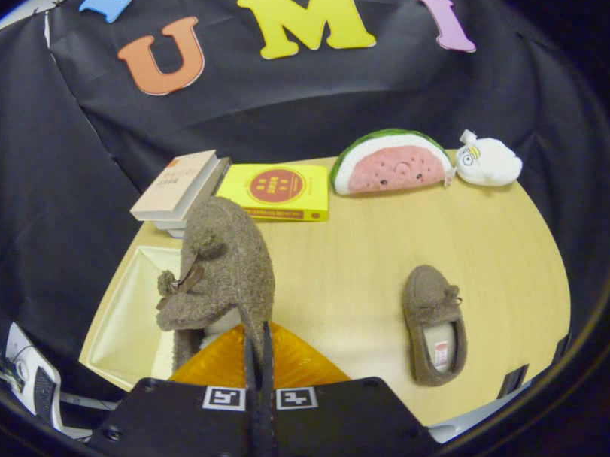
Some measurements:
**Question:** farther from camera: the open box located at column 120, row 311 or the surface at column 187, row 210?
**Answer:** the surface at column 187, row 210

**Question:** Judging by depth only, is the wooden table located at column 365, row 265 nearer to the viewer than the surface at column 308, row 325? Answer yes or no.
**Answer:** no

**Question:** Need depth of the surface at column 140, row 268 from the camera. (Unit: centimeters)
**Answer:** about 34.1 cm

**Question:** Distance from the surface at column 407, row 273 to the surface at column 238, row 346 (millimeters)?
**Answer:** about 392 mm

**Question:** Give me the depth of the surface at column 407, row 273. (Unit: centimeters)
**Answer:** about 42.3 cm

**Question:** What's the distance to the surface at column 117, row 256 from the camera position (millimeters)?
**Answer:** about 850 mm

